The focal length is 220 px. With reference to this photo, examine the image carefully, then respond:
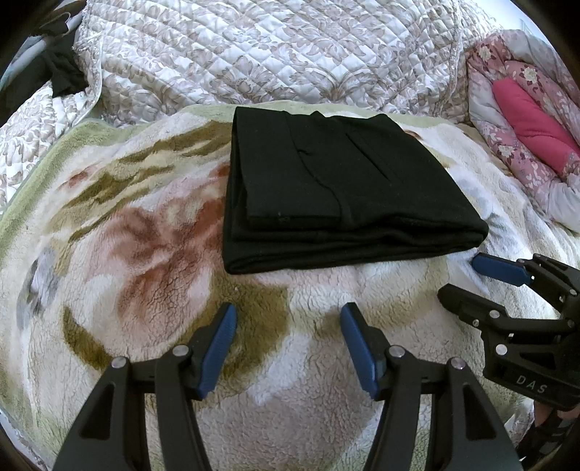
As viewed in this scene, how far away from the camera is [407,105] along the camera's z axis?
35.7 centimetres

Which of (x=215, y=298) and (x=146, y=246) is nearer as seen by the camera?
(x=215, y=298)

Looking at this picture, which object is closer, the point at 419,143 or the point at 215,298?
the point at 215,298

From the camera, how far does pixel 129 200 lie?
0.17 m

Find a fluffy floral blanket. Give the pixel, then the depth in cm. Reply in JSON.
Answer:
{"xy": [144, 254], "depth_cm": 15.5}

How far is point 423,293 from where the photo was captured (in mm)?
125

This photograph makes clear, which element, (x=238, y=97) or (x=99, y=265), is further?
(x=238, y=97)

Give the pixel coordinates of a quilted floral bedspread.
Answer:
(273, 54)

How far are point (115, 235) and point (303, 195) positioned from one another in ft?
0.51

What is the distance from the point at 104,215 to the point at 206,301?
0.13 metres

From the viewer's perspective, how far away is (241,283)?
130 mm

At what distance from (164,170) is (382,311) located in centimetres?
23.6

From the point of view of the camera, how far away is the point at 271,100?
0.34 meters

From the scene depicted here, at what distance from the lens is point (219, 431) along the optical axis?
0.260ft

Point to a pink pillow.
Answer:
[533, 124]

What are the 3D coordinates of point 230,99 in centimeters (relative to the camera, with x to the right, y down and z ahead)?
(-10.2, -27.1, 32.8)

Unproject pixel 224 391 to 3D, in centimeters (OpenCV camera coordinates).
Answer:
(-3.1, 7.2, 9.3)

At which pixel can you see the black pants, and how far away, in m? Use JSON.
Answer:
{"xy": [337, 188], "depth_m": 0.136}

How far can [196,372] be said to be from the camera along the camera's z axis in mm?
66

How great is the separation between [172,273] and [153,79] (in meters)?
0.37

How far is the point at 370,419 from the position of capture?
3.25 inches
